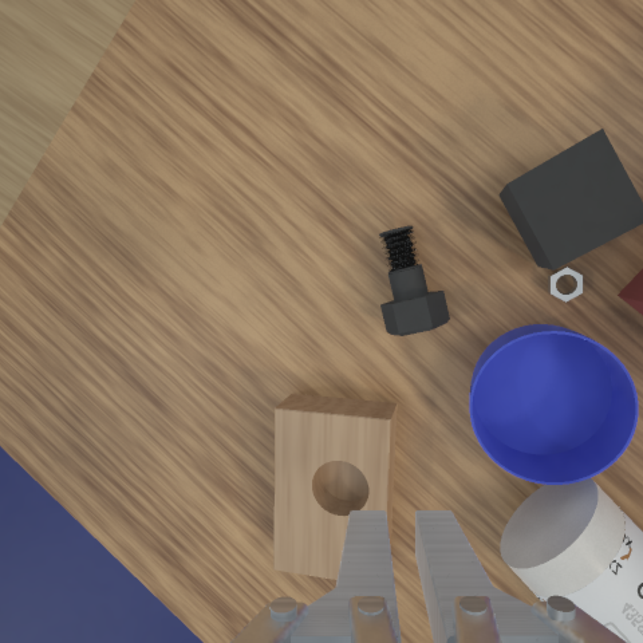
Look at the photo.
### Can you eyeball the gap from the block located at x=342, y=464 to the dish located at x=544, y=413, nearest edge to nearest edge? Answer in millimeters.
approximately 34 mm

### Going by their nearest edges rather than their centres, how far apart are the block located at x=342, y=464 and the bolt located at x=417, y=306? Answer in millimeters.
approximately 36 mm

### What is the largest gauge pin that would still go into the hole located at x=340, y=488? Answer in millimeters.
approximately 27 mm

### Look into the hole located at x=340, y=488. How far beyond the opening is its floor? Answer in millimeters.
approximately 14 mm

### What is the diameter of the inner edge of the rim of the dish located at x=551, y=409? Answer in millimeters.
approximately 62 mm

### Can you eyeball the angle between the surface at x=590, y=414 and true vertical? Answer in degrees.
approximately 90°

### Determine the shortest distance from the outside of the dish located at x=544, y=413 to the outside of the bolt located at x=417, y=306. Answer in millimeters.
approximately 21 mm

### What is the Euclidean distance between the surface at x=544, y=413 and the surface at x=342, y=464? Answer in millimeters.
approximately 97 mm

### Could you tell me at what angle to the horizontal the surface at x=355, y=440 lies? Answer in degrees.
approximately 0°

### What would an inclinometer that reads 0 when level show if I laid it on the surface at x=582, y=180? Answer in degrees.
approximately 0°

